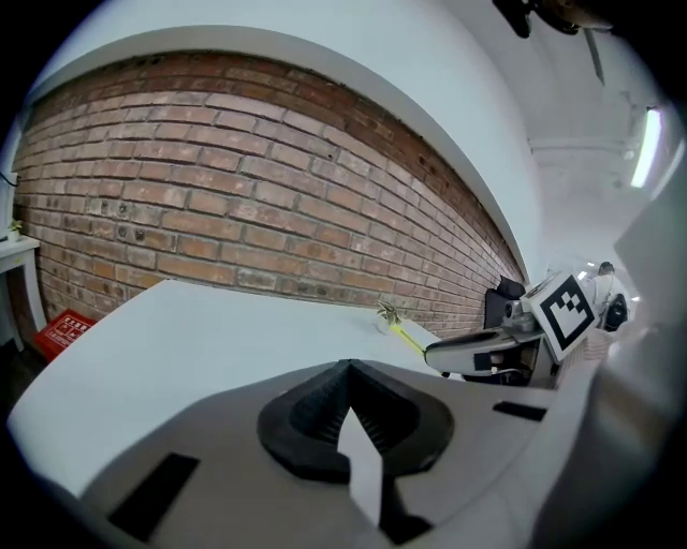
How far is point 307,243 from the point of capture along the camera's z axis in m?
0.447

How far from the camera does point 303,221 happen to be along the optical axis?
1.394 ft

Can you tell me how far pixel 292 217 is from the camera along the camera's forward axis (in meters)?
0.412

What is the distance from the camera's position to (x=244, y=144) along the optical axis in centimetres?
30.6

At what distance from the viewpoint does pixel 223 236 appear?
351 mm

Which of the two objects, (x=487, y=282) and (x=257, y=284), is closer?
(x=257, y=284)

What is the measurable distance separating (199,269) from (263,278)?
7.01 inches

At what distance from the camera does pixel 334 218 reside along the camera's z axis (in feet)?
1.505

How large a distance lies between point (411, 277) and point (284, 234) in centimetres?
51.2

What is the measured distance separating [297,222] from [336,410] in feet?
1.401

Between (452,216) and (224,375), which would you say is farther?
(452,216)

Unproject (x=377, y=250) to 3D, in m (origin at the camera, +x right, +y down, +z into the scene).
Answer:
(0.113, -0.090, 0.546)

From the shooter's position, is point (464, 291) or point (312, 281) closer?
point (312, 281)

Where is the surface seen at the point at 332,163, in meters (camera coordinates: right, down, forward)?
(-0.036, -0.328, 0.411)

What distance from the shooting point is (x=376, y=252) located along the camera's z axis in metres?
0.546

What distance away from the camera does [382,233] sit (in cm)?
53.7
